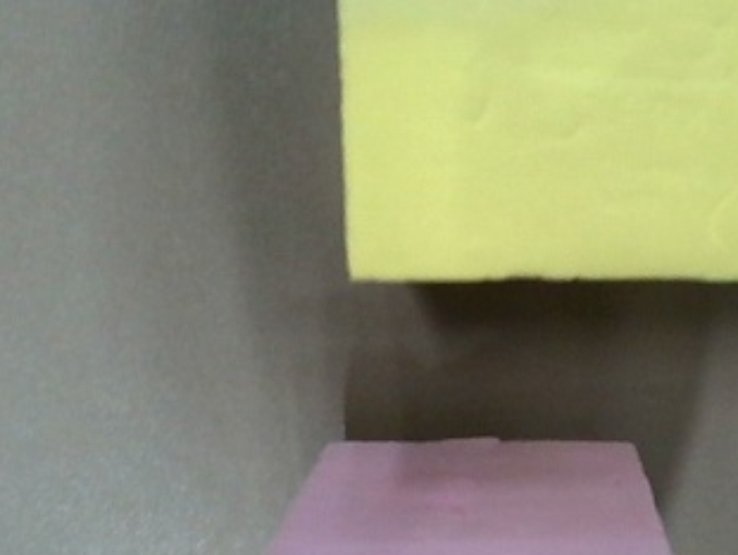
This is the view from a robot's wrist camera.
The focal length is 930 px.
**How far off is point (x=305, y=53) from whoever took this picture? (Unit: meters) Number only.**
0.179

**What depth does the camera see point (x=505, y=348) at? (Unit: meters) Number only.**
0.186

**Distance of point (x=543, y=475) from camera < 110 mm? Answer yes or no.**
No

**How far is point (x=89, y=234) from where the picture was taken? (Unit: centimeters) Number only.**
18.5

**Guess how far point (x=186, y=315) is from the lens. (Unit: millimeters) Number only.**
187

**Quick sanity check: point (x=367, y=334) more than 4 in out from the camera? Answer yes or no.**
Yes

